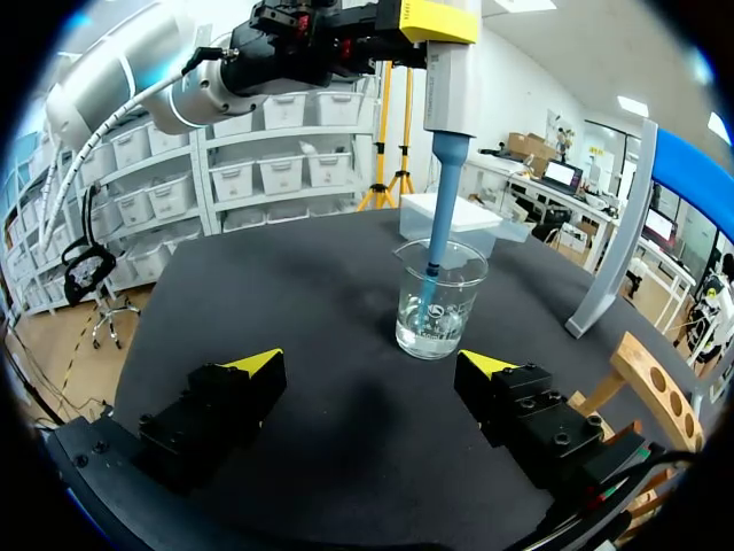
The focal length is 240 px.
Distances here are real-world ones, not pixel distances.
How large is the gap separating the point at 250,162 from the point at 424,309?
1.496m

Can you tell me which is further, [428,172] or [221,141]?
[428,172]

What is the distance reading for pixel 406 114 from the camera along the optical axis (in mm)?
1545

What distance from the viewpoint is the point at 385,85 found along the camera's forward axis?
1.205m

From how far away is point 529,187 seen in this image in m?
1.516

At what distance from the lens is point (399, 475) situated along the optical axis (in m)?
0.106

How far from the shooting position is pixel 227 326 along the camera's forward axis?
0.668ft

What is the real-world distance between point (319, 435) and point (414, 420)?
65 millimetres

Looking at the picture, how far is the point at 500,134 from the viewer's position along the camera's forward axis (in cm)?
244.9

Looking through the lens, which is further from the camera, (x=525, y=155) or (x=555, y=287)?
(x=525, y=155)

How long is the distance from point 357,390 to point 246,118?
1.548m

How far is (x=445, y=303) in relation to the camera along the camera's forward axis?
0.497 ft

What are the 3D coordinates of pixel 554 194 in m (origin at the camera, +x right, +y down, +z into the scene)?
(1.302, -0.523, 1.305)

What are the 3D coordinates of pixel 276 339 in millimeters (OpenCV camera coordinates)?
(-85, 63, 198)

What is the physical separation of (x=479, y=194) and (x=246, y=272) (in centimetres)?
282.9

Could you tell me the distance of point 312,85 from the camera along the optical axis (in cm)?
14.5

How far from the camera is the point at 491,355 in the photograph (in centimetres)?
18.9

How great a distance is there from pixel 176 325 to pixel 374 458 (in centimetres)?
23.2

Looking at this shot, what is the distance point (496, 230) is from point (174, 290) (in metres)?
0.453

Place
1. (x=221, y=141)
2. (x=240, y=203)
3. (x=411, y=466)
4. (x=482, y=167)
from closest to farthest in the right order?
(x=411, y=466)
(x=221, y=141)
(x=240, y=203)
(x=482, y=167)

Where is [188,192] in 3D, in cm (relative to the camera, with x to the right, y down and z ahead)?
(-117.7, -48.7, 117.4)

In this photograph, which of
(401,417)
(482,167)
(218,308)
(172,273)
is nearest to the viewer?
(401,417)
